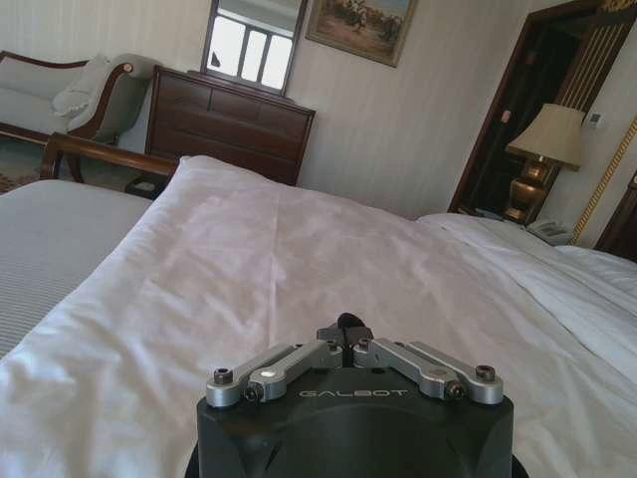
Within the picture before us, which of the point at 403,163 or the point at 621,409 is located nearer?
the point at 621,409

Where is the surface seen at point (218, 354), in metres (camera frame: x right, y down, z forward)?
(-0.132, 0.146, 0.515)

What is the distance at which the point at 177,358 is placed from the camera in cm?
49.1

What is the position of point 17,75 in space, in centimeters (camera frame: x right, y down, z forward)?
(-221.6, -123.4, 286.9)

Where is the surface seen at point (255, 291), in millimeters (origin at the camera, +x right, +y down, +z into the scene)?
(-112, 84, 689)

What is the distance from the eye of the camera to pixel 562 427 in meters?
0.600

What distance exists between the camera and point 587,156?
7.589 ft

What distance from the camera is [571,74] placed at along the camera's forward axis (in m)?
2.558

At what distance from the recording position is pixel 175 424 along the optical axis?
0.400m

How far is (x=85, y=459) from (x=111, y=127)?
2801 mm

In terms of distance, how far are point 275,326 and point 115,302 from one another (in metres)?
0.230

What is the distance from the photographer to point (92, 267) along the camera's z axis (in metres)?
0.943

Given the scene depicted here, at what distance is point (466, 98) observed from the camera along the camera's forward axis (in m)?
3.427

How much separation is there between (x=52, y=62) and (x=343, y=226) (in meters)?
3.052

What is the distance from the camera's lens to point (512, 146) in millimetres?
2363

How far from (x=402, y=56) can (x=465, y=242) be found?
2330 millimetres

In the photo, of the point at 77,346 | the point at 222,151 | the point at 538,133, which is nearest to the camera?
the point at 77,346

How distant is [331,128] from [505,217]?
5.325 feet

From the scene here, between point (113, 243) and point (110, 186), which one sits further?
point (110, 186)

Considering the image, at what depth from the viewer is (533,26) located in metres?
3.104

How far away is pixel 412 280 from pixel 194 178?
29.37 inches

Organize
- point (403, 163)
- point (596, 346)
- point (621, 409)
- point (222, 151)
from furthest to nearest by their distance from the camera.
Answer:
point (403, 163) > point (222, 151) > point (596, 346) > point (621, 409)

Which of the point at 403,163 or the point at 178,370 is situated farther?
the point at 403,163
